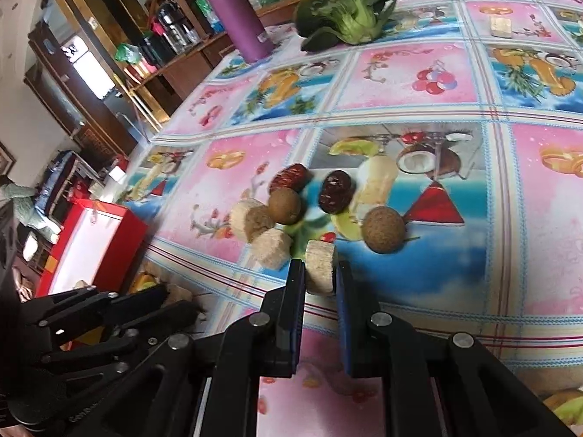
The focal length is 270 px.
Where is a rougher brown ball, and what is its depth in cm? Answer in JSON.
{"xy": [384, 230], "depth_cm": 12.2}
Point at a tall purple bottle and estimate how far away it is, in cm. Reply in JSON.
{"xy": [232, 15], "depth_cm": 35.6}
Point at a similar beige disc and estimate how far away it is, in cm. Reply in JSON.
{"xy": [272, 248], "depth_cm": 14.4}
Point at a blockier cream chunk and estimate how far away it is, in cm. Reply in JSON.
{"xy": [250, 220], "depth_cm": 15.2}
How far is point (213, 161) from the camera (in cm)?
25.6
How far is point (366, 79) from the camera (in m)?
0.242
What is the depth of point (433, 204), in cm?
13.8
